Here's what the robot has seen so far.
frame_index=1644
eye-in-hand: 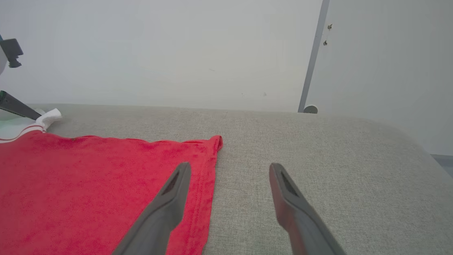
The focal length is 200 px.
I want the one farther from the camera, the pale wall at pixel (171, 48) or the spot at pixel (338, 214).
The pale wall at pixel (171, 48).
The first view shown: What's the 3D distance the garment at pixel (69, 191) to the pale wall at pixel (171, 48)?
40.8 centimeters.
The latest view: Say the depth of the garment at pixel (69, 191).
22.3 centimeters.
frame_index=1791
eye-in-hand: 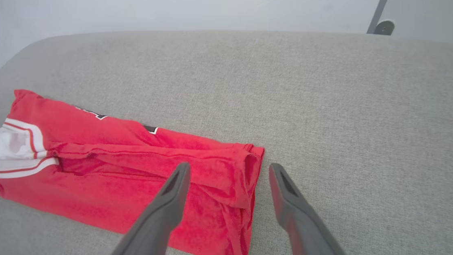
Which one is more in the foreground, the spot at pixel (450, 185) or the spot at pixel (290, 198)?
The spot at pixel (290, 198).
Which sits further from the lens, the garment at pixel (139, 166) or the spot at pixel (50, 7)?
The spot at pixel (50, 7).
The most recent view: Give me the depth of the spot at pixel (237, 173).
18.1 centimeters.
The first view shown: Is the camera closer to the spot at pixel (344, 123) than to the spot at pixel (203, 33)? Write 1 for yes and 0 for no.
1
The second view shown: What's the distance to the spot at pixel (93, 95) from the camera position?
33.4 centimeters.
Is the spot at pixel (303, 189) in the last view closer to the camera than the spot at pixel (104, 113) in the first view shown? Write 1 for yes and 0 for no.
1
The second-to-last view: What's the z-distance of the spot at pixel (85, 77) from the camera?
58.8 centimeters.
